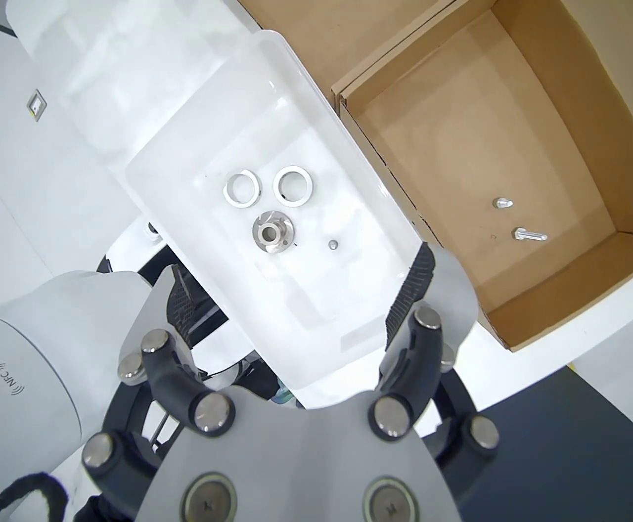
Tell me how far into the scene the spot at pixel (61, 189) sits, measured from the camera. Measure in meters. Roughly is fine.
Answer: Approx. 1.12 meters
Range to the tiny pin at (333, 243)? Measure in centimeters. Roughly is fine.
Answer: Approx. 31 centimeters
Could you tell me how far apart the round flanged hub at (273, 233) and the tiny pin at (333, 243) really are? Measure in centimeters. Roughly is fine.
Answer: Approx. 8 centimeters
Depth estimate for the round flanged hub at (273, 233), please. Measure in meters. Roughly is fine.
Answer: Approx. 0.31 meters
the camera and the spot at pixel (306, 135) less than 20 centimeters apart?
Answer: No
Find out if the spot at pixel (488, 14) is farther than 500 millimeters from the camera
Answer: No
